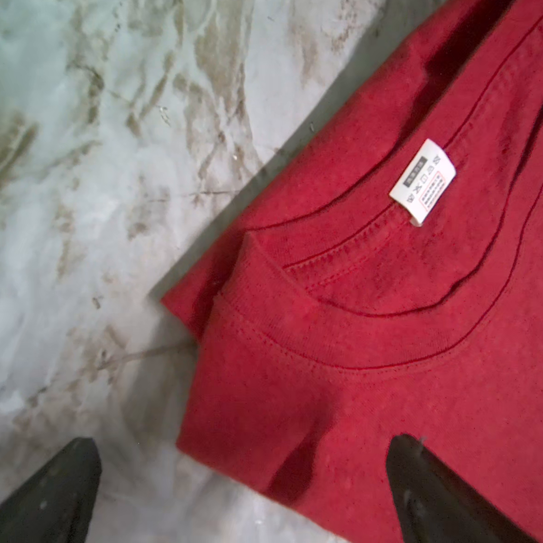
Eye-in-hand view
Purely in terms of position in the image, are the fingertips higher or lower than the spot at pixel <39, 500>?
higher

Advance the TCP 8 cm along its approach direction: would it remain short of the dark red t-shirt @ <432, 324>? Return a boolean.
false

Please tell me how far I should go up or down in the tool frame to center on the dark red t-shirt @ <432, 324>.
up 1.3 cm

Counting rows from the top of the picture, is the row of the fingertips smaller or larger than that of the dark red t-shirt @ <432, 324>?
larger

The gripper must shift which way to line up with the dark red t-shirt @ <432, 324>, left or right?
right

